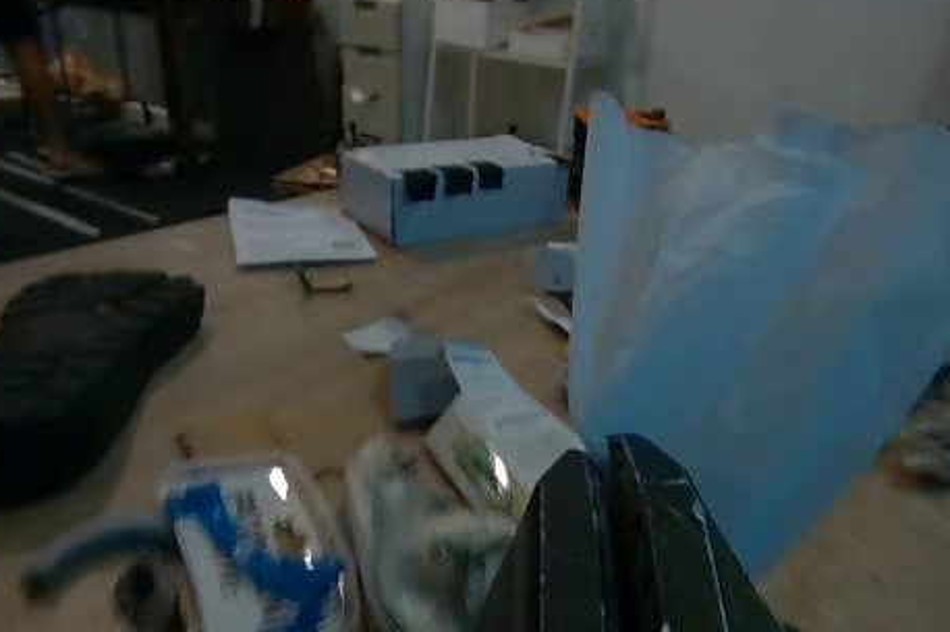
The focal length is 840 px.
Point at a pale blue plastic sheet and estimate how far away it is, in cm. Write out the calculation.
Position in the image: (780, 282)
Opposite edges: (576, 326), (941, 362)
Apparent size = √((941 - 576)² + (362 - 326)²) = 367 px
True size ≈ 5.3 cm
Distance = focal length × true size / apparent size = 840 × 5.3 / 367 = 12.1 cm
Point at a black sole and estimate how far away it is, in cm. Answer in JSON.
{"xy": [21, 417], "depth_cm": 33.7}
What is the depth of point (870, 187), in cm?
12.4
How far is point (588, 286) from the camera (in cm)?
12.9
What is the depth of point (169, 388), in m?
0.423
